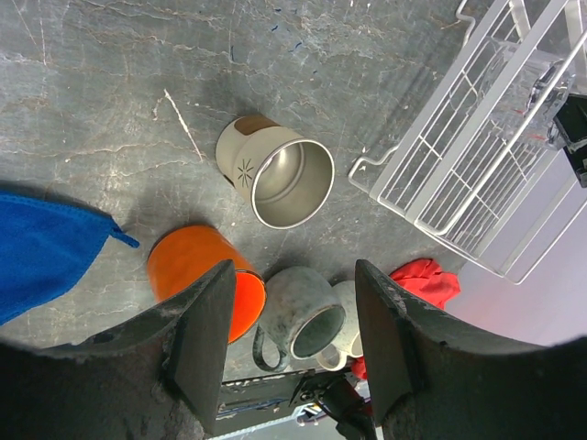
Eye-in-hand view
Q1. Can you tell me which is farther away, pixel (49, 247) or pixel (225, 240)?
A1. pixel (225, 240)

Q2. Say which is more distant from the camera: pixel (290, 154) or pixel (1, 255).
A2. pixel (290, 154)

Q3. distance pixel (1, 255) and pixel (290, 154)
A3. 23.9 cm

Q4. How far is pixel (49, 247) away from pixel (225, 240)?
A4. 13.9 cm

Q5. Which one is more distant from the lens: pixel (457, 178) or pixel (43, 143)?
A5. pixel (457, 178)

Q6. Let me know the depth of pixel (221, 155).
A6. 30.7 cm

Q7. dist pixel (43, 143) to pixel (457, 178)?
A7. 56.2 cm

